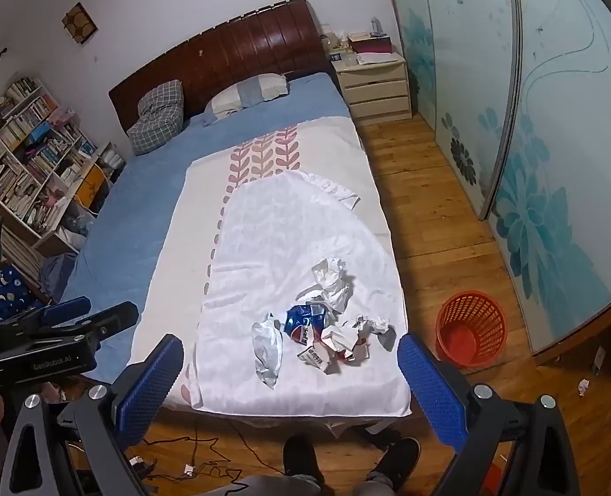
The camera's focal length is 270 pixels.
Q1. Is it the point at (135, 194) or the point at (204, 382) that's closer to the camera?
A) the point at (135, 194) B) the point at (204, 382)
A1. B) the point at (204, 382)

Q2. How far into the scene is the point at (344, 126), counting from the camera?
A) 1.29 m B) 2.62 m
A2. A) 1.29 m

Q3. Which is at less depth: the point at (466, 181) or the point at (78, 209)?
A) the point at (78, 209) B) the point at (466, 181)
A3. B) the point at (466, 181)

